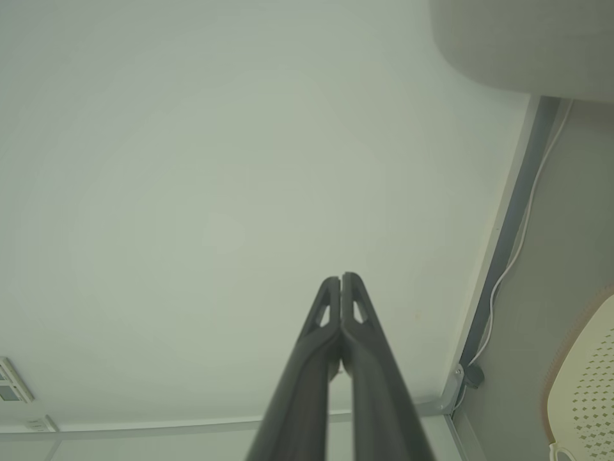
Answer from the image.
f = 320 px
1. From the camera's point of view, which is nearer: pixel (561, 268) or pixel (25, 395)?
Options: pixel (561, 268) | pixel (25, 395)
pixel (561, 268)
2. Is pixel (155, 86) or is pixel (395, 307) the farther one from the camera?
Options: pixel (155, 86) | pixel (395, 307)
pixel (395, 307)
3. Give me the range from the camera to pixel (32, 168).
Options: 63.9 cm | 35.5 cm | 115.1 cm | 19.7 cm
63.9 cm
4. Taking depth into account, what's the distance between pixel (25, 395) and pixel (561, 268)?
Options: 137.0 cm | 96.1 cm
137.0 cm
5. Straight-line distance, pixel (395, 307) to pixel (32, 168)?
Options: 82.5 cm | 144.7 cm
82.5 cm
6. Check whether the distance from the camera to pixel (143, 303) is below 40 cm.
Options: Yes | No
No
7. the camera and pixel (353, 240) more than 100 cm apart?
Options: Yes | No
No
